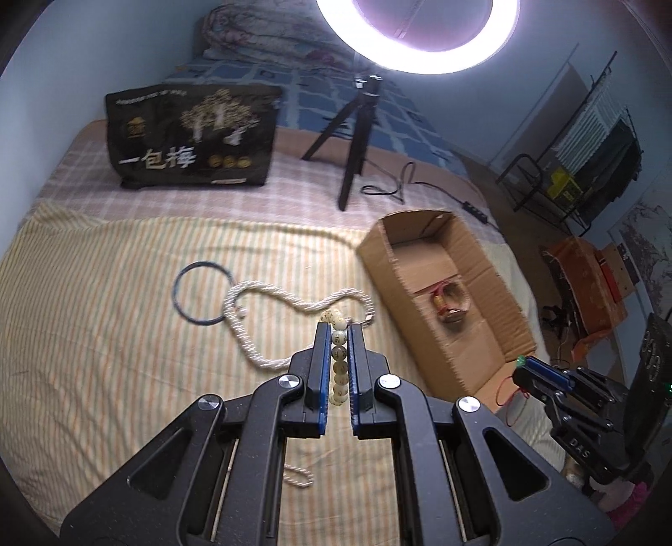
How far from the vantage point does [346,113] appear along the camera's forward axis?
335 millimetres

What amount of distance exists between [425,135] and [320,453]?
3.010 ft

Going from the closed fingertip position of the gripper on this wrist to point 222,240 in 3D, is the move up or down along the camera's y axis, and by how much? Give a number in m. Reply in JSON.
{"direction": "up", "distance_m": 0.063}

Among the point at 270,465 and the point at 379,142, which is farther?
the point at 379,142

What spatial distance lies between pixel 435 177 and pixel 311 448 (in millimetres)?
583

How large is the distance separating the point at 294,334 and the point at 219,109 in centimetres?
27.1

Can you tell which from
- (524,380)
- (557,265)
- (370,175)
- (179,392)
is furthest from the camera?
(557,265)

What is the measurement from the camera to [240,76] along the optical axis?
0.626 meters

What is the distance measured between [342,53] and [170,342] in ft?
3.599

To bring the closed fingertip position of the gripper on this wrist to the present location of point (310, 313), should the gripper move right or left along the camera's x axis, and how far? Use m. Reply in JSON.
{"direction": "left", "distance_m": 0.028}

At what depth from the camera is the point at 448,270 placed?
37.6 centimetres

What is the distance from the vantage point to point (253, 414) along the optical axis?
61 mm

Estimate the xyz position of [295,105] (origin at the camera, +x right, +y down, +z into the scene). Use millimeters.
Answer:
(-110, -419, 584)

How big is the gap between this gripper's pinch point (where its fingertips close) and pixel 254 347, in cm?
13.6

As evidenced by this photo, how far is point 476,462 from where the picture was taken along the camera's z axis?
4.2cm

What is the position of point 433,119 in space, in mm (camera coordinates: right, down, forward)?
(696, -1049, 1559)

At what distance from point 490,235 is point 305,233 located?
427 millimetres

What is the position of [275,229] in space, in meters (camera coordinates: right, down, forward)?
(-0.076, -0.044, 0.315)

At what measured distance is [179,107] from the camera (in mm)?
222

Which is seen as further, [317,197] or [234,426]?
[317,197]

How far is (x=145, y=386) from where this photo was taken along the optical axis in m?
0.170

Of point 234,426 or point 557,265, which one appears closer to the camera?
point 234,426

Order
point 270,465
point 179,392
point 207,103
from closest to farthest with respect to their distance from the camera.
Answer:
point 270,465 → point 179,392 → point 207,103

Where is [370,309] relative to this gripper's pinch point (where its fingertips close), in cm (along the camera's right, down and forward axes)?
(3.9, 1.7, 16.6)

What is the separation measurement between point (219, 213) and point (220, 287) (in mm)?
105

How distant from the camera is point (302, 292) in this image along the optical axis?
0.928ft

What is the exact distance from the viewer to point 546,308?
105.3 centimetres
